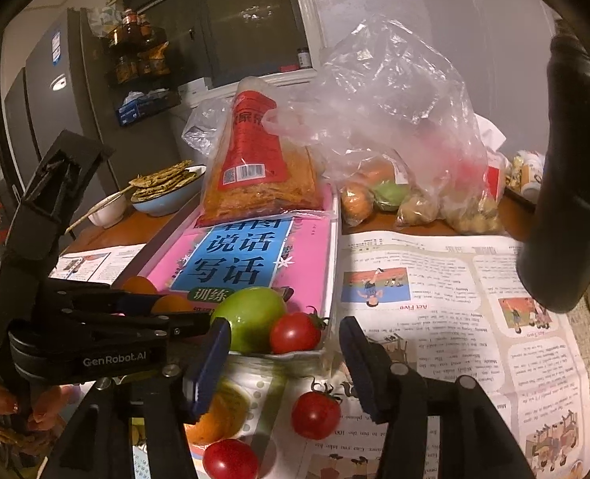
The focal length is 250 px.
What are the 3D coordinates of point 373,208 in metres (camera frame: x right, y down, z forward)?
(0.108, -0.043, 0.322)

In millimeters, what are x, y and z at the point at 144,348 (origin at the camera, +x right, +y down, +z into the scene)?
(-70, 50, 89)

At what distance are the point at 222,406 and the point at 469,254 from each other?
0.27 metres

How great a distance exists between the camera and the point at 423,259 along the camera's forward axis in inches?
8.83

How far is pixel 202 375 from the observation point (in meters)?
0.07

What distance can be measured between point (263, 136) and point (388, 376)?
33.0 cm

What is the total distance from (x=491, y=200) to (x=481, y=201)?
0.056ft

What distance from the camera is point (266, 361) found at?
0.419 feet

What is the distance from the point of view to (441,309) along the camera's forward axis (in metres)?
0.17

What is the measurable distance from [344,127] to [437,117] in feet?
0.37

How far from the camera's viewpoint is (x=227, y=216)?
31.8cm

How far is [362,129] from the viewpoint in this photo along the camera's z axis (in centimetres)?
25.7

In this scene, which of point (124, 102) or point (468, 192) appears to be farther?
point (124, 102)

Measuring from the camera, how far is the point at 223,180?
0.32 metres

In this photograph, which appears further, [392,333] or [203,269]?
[203,269]

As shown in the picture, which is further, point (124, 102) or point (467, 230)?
point (124, 102)

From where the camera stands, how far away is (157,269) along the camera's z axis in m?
0.27

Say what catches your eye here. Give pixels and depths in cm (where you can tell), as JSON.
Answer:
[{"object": "newspaper", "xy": [448, 299], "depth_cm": 17.8}, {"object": "green fruit", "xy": [251, 321], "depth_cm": 14.0}, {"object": "orange-coloured fruit", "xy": [209, 418]}]
